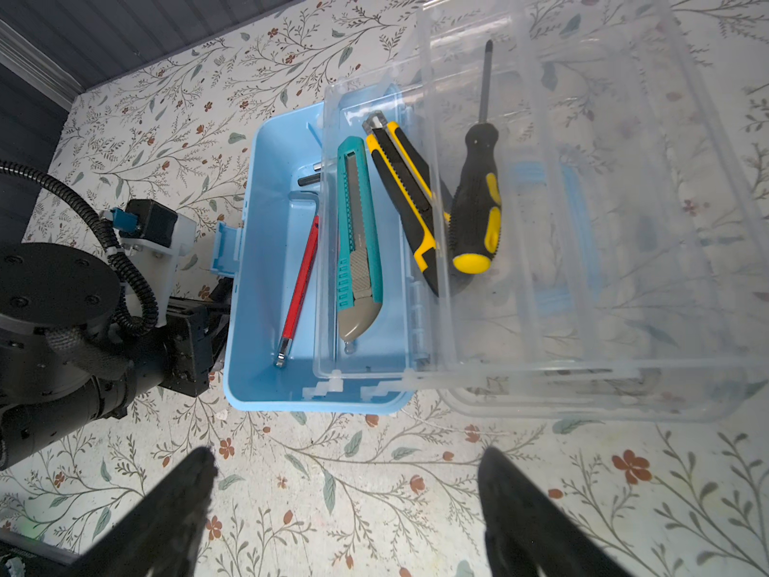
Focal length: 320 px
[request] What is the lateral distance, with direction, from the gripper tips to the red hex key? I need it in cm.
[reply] left: 4.4
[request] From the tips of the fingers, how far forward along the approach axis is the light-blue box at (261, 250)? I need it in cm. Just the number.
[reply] 25.0
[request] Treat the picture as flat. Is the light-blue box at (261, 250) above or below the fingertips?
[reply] above
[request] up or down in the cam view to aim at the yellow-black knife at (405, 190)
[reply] up
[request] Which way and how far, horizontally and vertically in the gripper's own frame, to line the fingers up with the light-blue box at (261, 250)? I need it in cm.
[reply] left: 8.4, down: 3.6
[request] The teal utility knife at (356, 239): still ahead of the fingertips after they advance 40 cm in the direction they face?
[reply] no
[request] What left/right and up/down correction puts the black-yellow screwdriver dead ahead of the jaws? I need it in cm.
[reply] right: 6.9, up: 4.8
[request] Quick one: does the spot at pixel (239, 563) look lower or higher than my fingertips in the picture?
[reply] lower
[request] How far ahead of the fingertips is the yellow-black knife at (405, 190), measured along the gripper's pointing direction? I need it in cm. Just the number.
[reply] 17.3
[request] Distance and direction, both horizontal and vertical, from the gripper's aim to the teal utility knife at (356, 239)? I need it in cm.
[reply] right: 1.0, up: 0.5
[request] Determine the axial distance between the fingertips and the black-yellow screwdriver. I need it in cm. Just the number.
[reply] 10.4
